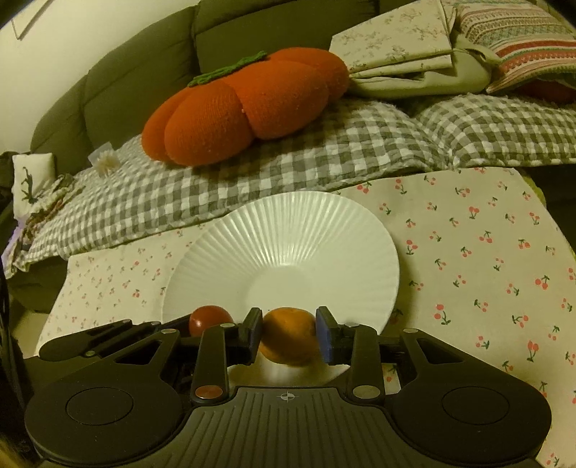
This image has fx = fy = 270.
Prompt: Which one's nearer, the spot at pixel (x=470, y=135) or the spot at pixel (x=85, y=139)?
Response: The spot at pixel (x=470, y=135)

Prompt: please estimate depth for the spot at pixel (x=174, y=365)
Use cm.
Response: 7.2 cm

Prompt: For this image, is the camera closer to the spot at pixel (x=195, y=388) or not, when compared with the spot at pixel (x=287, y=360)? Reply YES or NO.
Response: YES

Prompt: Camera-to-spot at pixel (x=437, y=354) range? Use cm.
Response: 7.1 cm

